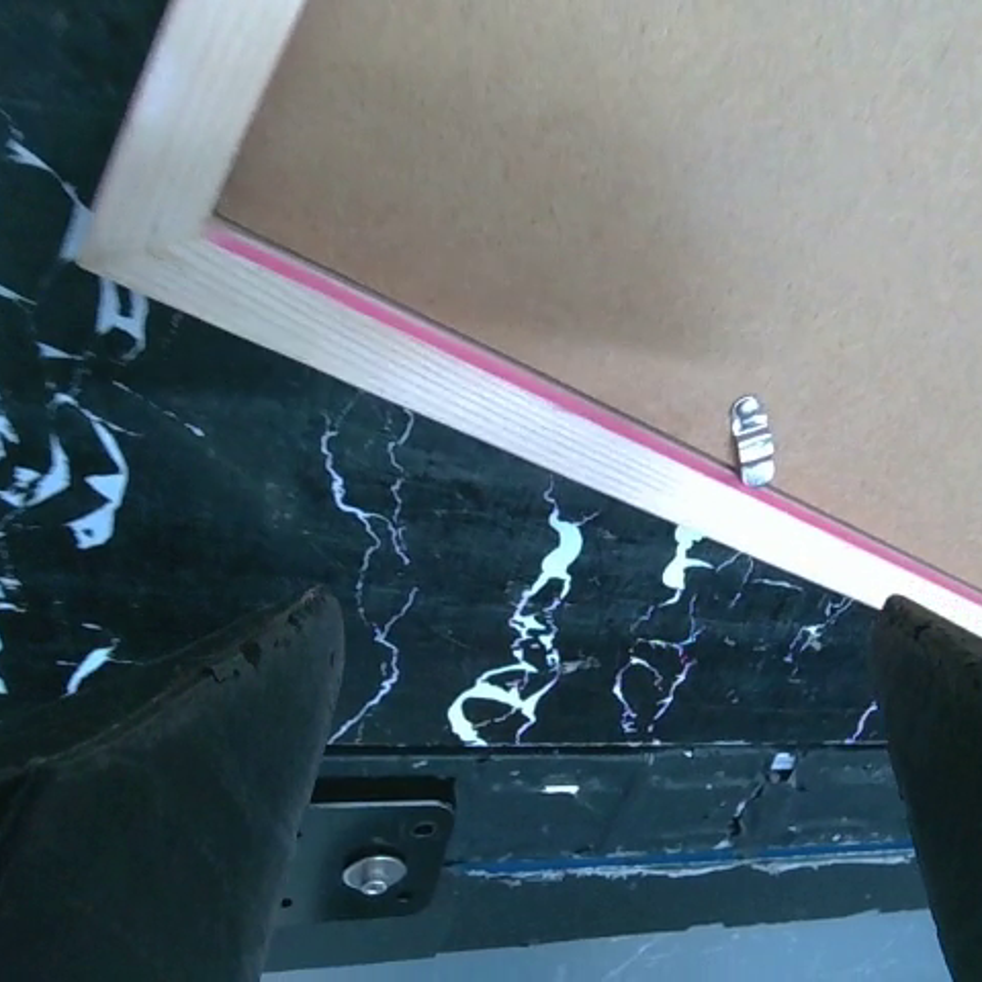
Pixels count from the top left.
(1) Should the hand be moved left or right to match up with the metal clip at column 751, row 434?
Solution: Right
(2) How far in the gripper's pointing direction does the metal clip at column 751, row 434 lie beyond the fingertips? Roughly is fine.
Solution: About 6 cm
